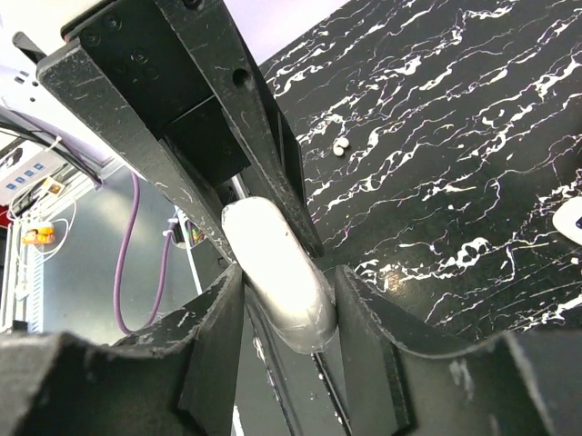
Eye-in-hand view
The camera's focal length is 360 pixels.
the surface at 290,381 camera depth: 0.434 meters.
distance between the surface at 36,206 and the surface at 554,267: 1.016 meters.
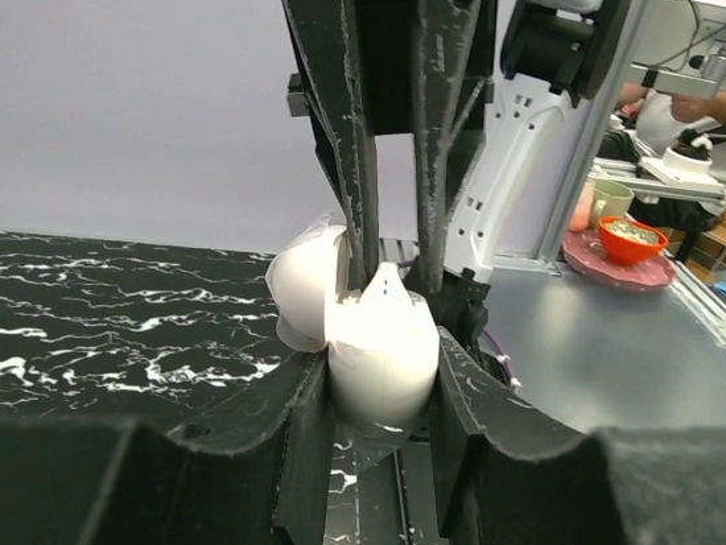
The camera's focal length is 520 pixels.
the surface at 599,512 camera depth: 0.035 meters.
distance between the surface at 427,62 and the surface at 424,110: 0.013 meters.
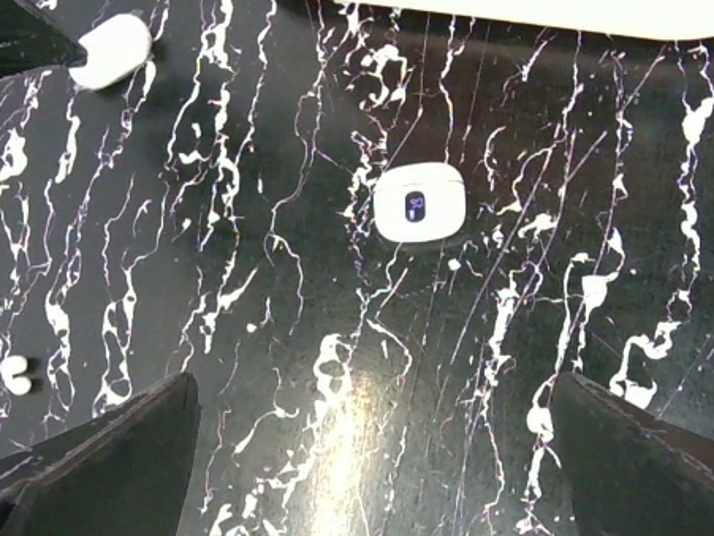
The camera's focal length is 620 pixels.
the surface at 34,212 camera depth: 0.480 meters.
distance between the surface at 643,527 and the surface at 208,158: 0.394 meters.
